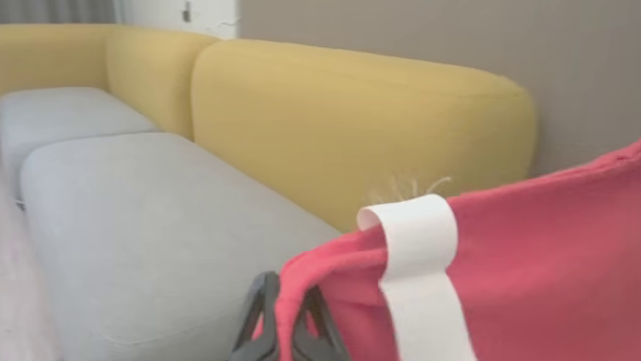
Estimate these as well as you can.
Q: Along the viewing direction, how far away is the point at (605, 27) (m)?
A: approx. 0.84 m
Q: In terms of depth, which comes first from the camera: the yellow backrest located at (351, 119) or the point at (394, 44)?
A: the yellow backrest located at (351, 119)
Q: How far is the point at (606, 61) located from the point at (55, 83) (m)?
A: approx. 2.60 m
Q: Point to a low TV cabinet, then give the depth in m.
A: I can't find the low TV cabinet in this picture.
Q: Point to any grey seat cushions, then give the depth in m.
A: (145, 239), 0.78 m
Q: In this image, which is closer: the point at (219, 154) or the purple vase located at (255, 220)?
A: I can't see the purple vase here.
